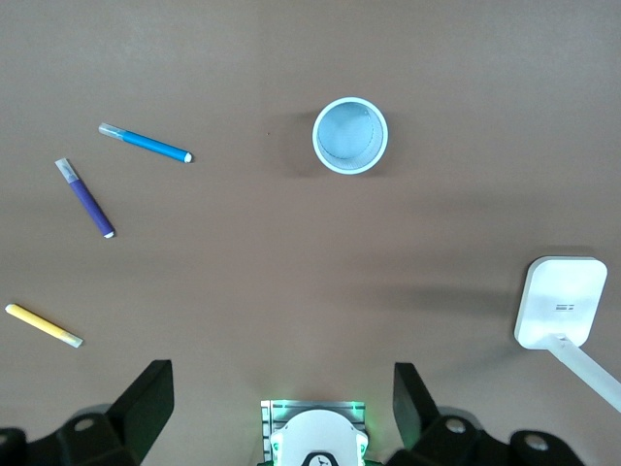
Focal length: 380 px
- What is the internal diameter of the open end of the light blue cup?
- around 3.2 inches
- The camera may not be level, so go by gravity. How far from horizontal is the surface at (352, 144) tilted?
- around 6°
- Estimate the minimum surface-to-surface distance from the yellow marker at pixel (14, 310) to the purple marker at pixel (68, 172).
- around 8.1 inches
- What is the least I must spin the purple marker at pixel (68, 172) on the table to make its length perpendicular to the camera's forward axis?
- around 64°
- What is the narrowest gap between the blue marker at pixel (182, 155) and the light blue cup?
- around 7.3 inches
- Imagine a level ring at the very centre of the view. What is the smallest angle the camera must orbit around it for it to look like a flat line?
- around 71°
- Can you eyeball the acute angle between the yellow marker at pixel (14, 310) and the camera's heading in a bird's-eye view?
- around 59°
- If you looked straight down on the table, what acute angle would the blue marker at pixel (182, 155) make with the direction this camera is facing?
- around 74°
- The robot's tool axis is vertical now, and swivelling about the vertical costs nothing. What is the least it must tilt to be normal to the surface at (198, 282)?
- around 0°
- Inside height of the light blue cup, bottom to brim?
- around 3.6 inches
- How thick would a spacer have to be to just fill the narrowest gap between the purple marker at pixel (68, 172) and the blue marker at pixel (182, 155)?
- around 2.9 inches
